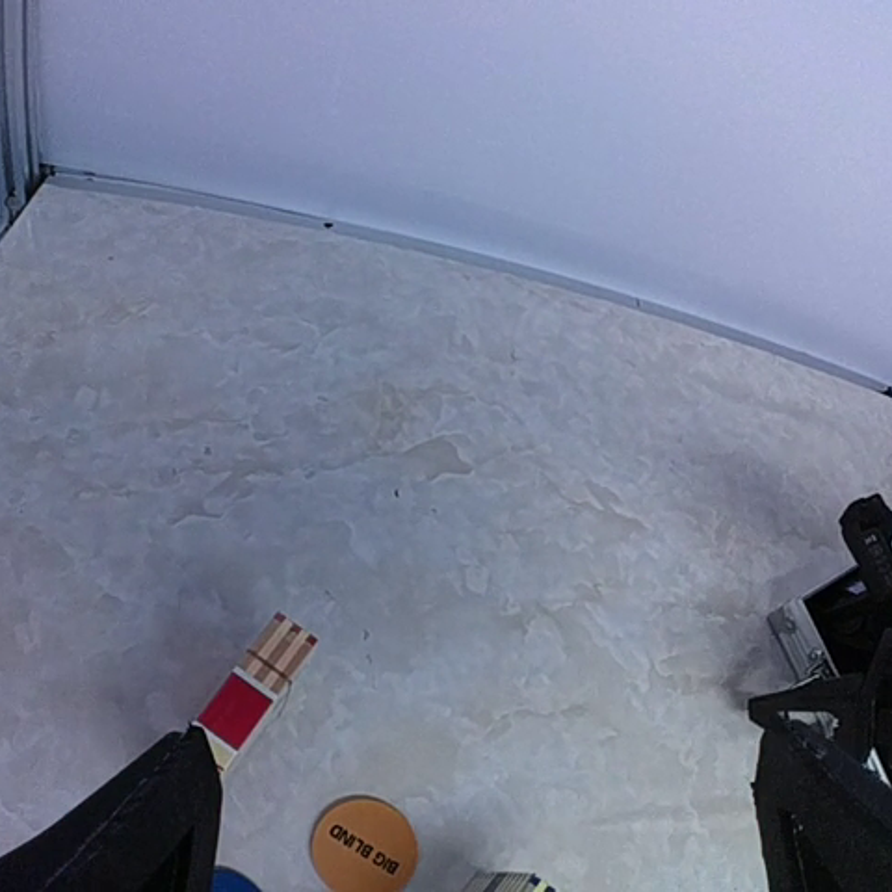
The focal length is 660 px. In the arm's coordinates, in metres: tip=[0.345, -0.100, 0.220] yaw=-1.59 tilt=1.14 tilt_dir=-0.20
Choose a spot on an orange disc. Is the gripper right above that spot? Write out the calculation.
Orange disc: pixel (365, 844)
Where the gripper would land: (317, 833)
Offset right in the image ≈ 0.022 m
Offset up in the image ≈ -0.004 m
Image right, in the arm's axes = (cos(yaw), sin(yaw)) = (cos(-1.59), sin(-1.59)) = (-0.019, -1.000)
Image up, in the arm's axes = (-sin(yaw), cos(yaw)) = (1.000, -0.019)
Move = offset right × image right + offset up × image up = 0.022 × (-0.019, -1.000) + (-0.004) × (1.000, -0.019) = (-0.004, -0.022) m
Goal = tip + move = (0.345, -0.100) + (-0.004, -0.022) = (0.341, -0.122) m
Distance to move = √((-0.004)² + (-0.022)²) = 0.022 m
Lined up (within 0.02 m)? 0.022 ≥ 0.02, so no
